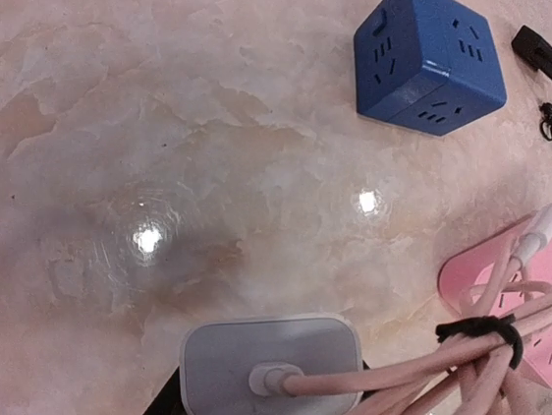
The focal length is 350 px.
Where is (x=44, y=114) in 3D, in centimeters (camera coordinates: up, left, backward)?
(4.4, 11.0, -13.5)

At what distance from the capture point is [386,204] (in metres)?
0.18

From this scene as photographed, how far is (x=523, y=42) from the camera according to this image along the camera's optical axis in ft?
0.77

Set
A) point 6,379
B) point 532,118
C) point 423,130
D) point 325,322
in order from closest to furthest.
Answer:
point 325,322, point 6,379, point 423,130, point 532,118

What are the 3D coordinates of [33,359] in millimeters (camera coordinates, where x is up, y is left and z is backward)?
(-69, 108, -119)

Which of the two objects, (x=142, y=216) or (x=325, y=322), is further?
(x=142, y=216)

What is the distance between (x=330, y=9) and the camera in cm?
19.1

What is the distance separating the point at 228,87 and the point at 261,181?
0.165ft

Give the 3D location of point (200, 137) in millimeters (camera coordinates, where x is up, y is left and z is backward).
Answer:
(32, 35, -156)

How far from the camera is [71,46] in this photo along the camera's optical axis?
0.14 meters

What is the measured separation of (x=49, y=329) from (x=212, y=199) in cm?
9.6

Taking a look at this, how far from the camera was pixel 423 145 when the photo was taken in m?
0.19

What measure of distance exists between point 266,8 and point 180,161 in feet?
0.34

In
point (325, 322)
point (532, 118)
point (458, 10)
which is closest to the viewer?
point (325, 322)

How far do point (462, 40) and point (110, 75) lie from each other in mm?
172

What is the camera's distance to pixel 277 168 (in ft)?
0.54

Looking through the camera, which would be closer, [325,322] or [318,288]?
[325,322]

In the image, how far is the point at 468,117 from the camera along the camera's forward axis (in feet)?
0.54

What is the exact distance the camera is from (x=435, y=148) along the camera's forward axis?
19.6 cm

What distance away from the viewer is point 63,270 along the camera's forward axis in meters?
0.13

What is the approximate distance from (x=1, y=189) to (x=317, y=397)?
6.11 inches

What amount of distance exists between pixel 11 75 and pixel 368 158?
7.67 inches

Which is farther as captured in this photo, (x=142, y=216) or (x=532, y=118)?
(x=532, y=118)
